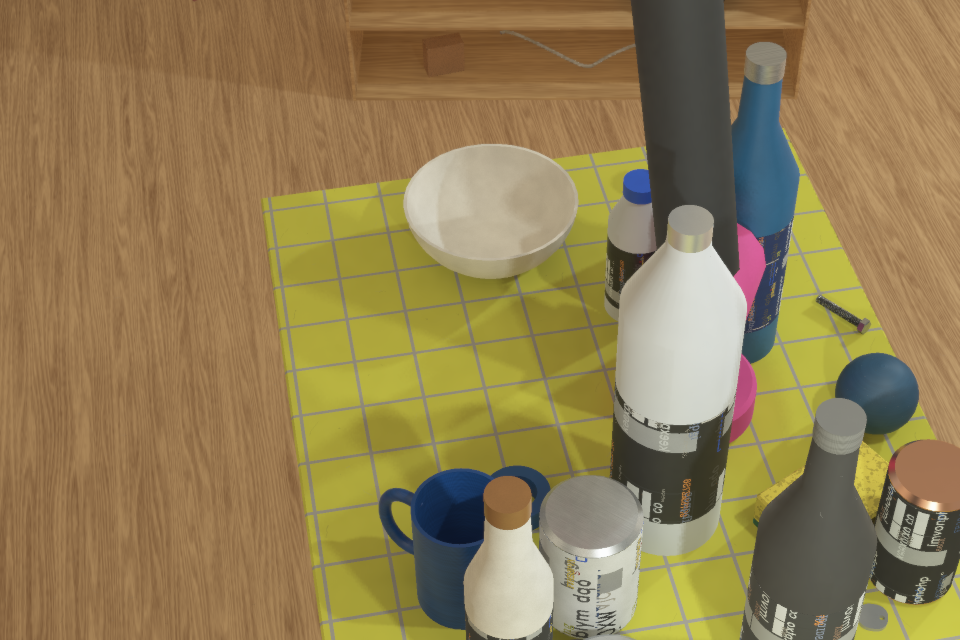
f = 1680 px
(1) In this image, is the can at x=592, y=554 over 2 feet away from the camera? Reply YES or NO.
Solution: YES
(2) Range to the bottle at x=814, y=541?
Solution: ~3.4 feet
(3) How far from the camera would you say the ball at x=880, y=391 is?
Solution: ~4.4 feet
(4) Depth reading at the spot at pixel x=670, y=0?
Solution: ~3.6 feet
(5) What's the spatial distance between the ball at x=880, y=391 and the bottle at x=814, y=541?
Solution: ~1.1 feet
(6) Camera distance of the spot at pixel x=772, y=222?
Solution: ~4.3 feet
